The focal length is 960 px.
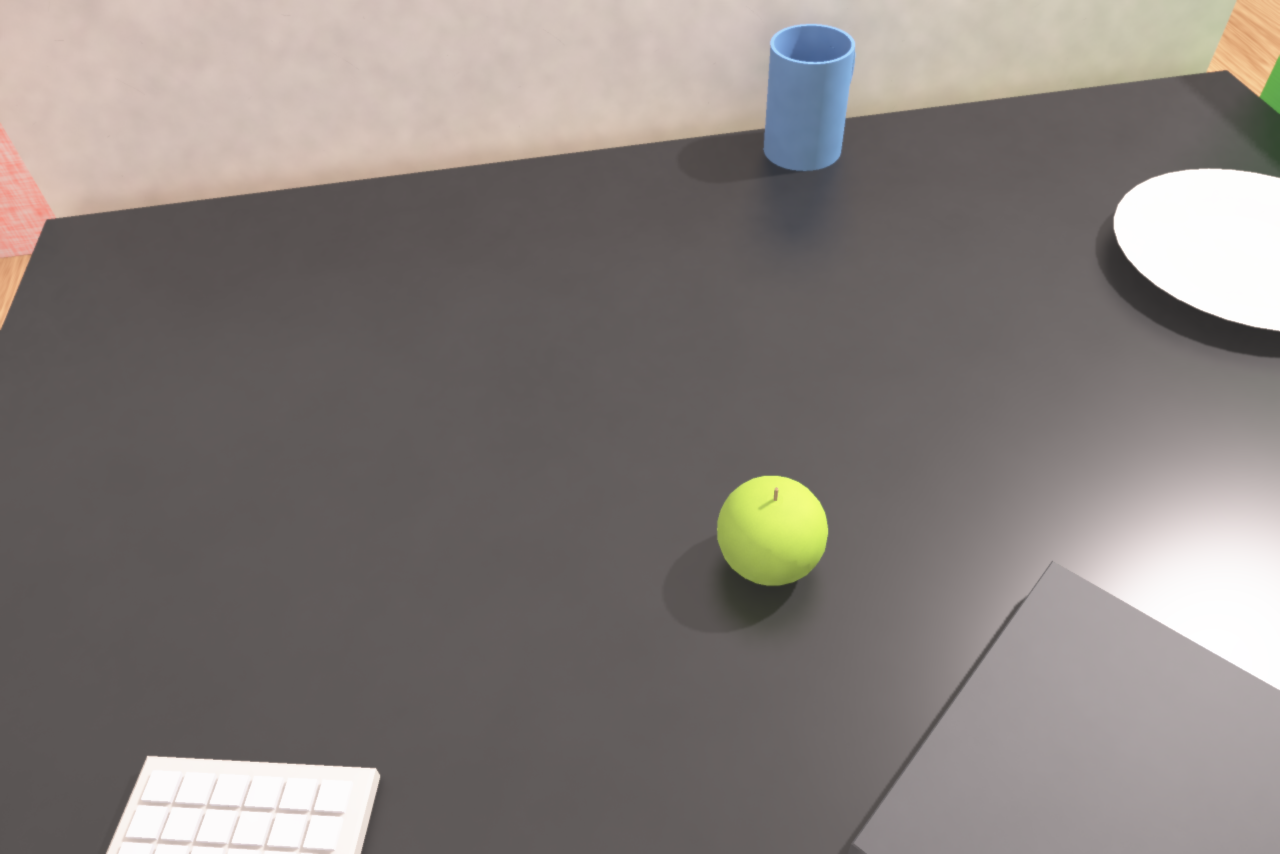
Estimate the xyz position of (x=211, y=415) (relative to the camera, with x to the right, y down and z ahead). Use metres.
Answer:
(-0.323, -0.009, 0.726)

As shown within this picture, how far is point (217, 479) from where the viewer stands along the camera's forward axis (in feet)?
2.241

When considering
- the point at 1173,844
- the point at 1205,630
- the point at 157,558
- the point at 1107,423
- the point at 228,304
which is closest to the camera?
the point at 1173,844

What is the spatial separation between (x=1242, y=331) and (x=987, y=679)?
1.342 feet

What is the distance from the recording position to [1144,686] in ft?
1.713

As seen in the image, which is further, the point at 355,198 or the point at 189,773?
the point at 355,198

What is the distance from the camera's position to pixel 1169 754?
1.630ft

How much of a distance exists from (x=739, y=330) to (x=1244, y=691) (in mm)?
413

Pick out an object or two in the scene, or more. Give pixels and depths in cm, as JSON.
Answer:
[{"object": "mug", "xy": [807, 95], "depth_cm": 85.5}]

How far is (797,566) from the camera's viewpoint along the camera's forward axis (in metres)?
0.571

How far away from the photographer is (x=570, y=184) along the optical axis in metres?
0.911

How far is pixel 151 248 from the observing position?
0.869 metres

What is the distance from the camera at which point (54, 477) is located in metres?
0.690

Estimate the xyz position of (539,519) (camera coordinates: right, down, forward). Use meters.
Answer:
(-0.068, 0.062, 0.649)

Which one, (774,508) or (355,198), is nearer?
(774,508)

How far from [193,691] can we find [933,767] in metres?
0.425

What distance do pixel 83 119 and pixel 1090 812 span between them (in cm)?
96.4

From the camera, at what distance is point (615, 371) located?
74.1 centimetres
